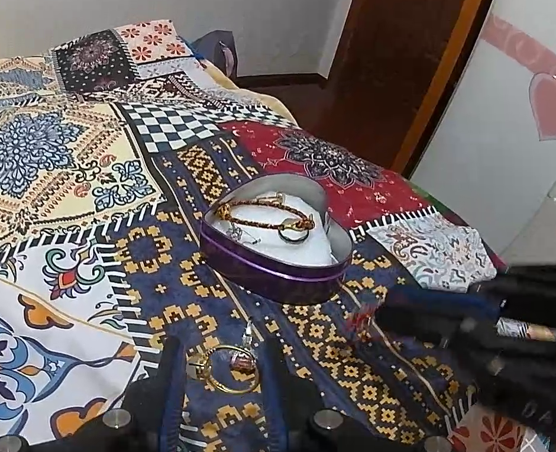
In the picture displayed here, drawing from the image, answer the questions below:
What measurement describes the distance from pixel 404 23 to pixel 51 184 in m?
1.906

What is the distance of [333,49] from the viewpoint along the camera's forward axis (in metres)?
2.047

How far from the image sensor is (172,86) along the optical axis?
2.002ft

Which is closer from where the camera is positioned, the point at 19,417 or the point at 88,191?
the point at 19,417

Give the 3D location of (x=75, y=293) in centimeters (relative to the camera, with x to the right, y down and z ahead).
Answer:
(-12.9, 4.2, 20.4)

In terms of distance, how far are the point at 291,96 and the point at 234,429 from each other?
205.7cm

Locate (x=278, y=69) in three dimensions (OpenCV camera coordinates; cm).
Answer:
(2.8, -90.9, 198.1)

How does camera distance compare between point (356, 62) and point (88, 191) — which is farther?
point (356, 62)

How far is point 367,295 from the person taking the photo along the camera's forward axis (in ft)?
0.796

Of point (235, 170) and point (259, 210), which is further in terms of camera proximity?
point (235, 170)

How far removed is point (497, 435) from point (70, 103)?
50.5cm

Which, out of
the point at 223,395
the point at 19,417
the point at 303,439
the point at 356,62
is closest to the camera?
the point at 303,439

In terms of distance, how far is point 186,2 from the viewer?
1322 mm

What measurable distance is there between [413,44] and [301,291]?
1.837 metres

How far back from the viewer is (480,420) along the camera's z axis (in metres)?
0.186

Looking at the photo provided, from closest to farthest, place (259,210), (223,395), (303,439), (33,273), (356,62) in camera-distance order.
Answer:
(303,439) → (223,395) → (33,273) → (259,210) → (356,62)

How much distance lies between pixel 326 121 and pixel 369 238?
1745 mm

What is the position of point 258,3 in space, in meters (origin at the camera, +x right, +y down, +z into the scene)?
(-0.058, -1.102, 1.561)

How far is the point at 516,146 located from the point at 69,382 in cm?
121.3

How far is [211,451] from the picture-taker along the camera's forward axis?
150 millimetres

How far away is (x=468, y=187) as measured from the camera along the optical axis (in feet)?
3.671

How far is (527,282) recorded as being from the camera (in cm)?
15.5

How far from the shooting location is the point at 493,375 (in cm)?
10.5
